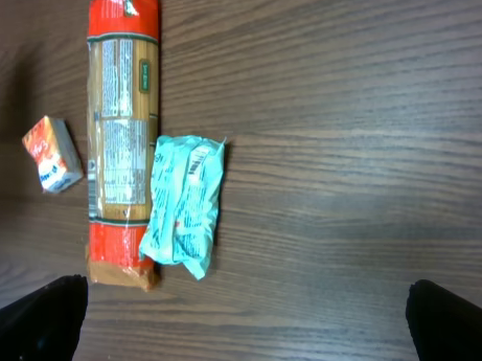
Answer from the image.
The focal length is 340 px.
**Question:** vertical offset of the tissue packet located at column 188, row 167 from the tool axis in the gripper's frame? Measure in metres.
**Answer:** 0.054 metres down.

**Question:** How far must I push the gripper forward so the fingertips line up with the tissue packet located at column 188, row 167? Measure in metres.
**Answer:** Approx. 0.210 metres.

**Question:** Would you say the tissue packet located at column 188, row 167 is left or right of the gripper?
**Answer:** Left.

